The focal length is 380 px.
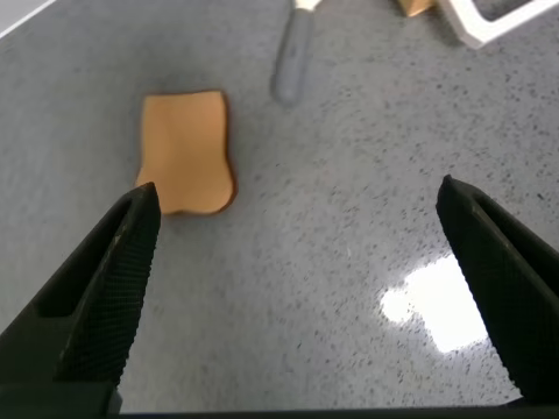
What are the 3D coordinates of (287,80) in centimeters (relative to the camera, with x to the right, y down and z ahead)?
(0.7, -11.7, 34.2)

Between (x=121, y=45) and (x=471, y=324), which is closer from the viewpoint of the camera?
(x=471, y=324)

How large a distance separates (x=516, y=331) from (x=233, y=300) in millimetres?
311

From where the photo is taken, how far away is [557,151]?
13.11 inches

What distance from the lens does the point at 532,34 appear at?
331 mm

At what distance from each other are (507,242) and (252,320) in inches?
12.22

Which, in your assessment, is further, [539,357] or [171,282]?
[171,282]

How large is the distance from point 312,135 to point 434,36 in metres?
0.140

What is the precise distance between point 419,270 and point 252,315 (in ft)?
0.543

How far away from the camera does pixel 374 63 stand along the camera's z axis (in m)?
0.349

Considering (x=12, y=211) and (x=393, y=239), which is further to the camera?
(x=12, y=211)

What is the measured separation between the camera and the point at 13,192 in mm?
400

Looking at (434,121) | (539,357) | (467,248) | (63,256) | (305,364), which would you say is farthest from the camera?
(63,256)

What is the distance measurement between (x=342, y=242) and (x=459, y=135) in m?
0.143

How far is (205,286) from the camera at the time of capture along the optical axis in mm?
376

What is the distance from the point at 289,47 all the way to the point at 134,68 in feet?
0.528

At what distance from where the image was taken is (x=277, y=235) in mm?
366

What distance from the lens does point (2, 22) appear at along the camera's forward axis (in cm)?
38.2

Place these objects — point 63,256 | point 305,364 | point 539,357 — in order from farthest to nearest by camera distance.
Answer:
point 63,256
point 305,364
point 539,357

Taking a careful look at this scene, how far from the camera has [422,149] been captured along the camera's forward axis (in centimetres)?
34.7

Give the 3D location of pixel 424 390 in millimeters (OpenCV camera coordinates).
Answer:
(136, 170, 355)

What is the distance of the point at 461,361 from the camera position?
0.350 metres

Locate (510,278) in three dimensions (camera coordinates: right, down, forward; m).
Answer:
(0.053, 0.016, 0.087)
